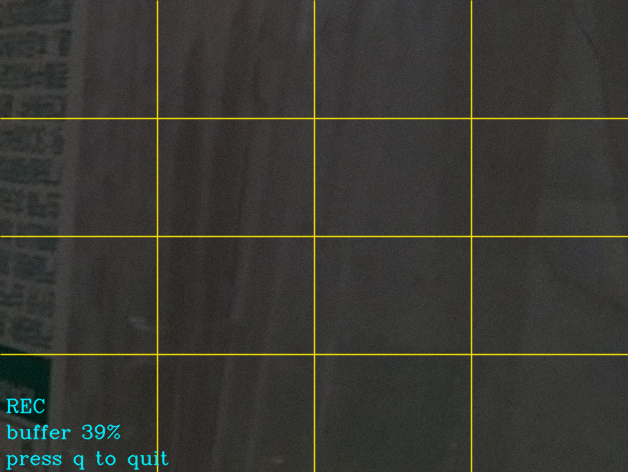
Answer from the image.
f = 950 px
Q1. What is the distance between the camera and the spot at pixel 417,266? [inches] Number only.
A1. 5.1

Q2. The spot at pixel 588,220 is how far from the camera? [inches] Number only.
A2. 5.1

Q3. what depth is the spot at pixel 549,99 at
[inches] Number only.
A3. 5.1

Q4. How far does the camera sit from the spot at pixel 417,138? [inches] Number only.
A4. 5.1

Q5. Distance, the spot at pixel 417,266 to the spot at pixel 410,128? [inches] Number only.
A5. 0.7

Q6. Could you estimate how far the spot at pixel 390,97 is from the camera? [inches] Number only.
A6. 5.1

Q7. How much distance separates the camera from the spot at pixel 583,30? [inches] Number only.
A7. 5.0

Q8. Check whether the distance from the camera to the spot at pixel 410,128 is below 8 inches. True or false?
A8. True.

